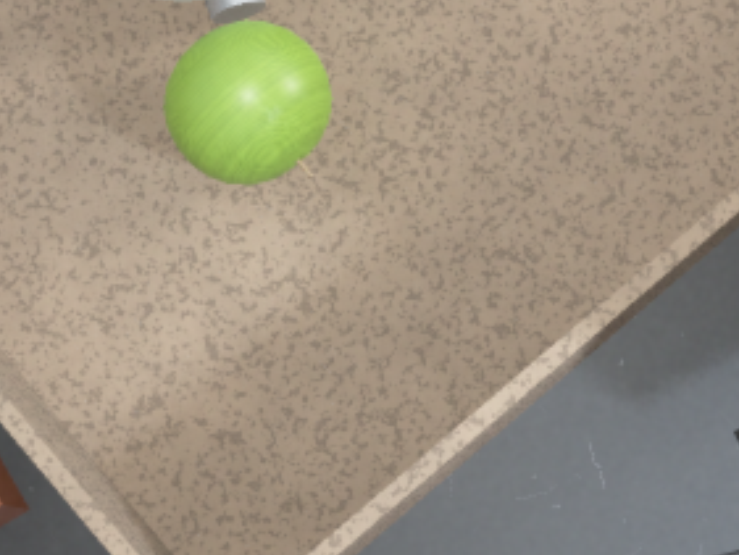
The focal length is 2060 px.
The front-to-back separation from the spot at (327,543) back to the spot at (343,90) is 14.8 cm.
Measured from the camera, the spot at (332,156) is 100.0 cm away.
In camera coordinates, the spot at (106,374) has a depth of 98.9 cm.
